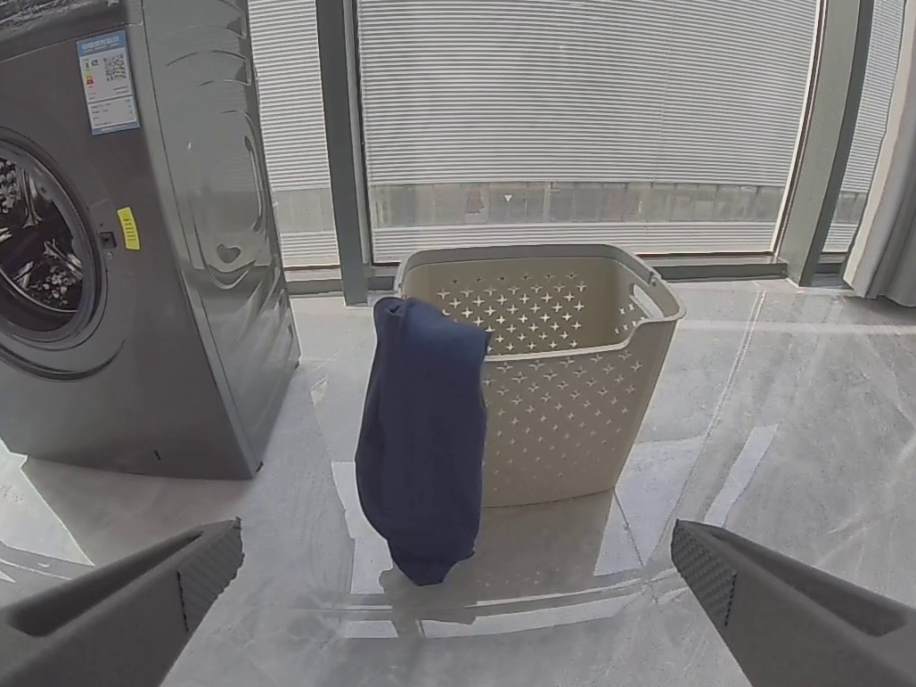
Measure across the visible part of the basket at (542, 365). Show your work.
Real span ≈ 41.9 cm
Edge pixels: (534, 245), (553, 501)
Span in pixels = √((553 - 534)² + (501 - 245)²) = 257 px
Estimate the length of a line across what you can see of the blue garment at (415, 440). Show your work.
Real span ≈ 15.3 cm
Edge pixels: (358, 437), (485, 445)
Span in pixels = √((485 - 358)² + (445 - 437)²) = 127 px
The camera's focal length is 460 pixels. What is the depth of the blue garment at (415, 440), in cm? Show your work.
Distance = focal length · real span / span in pixels = 460 · 15.3 / 127 = 55.4 cm
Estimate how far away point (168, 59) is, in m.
0.473
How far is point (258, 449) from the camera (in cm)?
75.4
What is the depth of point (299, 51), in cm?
107.9
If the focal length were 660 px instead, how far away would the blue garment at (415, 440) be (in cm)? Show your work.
Distance = focal length · real span / span in pixels = 660 · 15.3 / 127 = 79.5 cm
